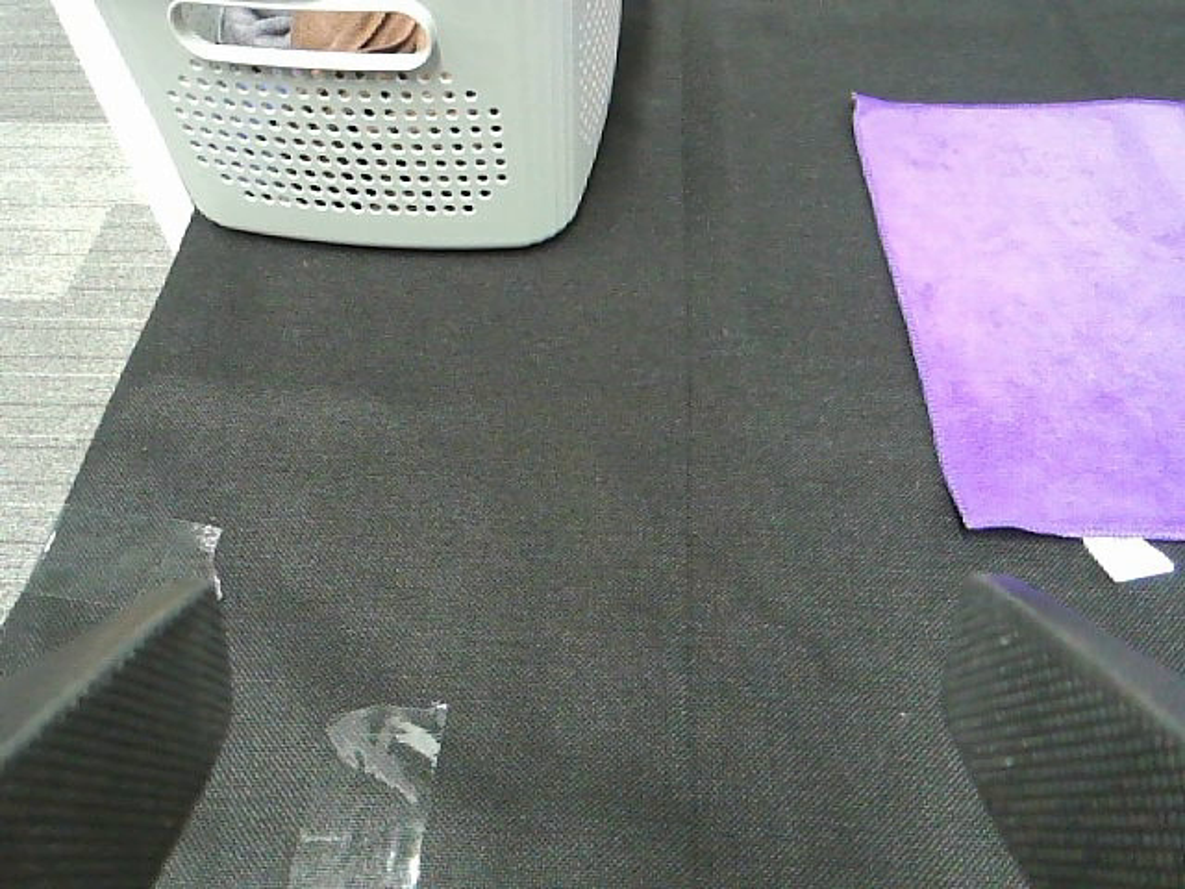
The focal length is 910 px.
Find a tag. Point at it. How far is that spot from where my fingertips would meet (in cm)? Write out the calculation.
Where the fingertips would meet: pixel (588, 644), depth ≈ 12.1 cm
Tag: pixel (1130, 554), depth ≈ 37.2 cm
Ahead = object depth − fingertip depth = 37.2 − 12.1 = 25.1 cm
Right of the fingertips ≈ 21.8 cm
Down from the fingertips ≈ 2.9 cm
Total distance = √(ahead² + right² + down²) = √(25.1² + 21.8² + 2.9²) = 33.4 cm
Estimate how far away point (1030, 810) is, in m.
0.10
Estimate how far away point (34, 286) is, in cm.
141.8
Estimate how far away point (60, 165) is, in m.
1.60
